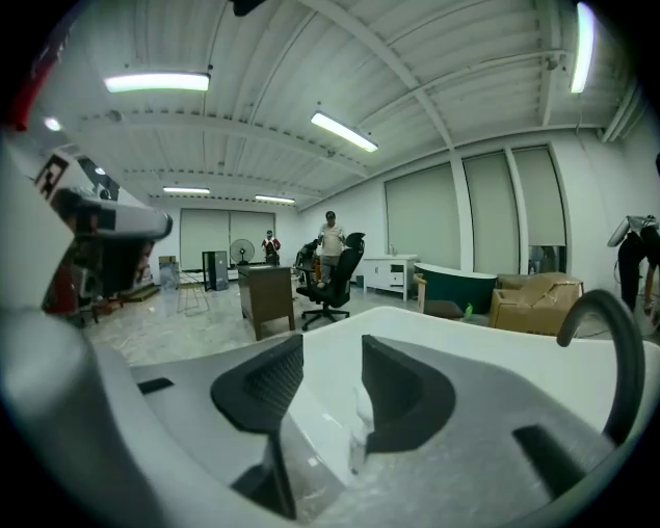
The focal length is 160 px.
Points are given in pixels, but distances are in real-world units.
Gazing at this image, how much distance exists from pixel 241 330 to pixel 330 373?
161.5 centimetres

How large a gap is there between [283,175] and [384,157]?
8.051 feet

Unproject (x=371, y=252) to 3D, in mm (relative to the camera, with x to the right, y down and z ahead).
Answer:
(1029, -295, 3798)

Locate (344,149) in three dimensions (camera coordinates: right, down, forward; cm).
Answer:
(28.4, -225.1, 265.0)

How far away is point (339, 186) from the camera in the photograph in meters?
4.171

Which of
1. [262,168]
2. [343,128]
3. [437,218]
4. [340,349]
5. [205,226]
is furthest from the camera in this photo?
[205,226]

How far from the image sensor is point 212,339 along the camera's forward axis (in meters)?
1.422

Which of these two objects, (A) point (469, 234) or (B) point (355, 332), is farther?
(A) point (469, 234)

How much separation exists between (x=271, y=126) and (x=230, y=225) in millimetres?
3719

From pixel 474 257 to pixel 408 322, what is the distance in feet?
8.255

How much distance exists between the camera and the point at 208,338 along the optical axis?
142.4cm

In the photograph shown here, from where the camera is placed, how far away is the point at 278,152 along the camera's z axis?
2621mm

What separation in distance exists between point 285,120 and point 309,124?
377mm

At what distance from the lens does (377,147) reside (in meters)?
2.097

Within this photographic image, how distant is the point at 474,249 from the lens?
2115 millimetres

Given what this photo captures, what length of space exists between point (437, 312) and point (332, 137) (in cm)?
299.8

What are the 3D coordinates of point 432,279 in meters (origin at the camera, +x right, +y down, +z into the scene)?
(1.558, 0.235, 2.126)

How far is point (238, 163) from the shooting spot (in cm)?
276.6

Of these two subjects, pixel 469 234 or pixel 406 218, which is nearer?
pixel 469 234

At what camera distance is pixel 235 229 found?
15.465 ft

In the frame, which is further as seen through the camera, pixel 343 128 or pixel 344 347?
pixel 343 128

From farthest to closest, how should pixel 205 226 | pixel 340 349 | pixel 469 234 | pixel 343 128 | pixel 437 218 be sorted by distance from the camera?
pixel 205 226 > pixel 437 218 > pixel 469 234 > pixel 343 128 > pixel 340 349

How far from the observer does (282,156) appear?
9.116ft
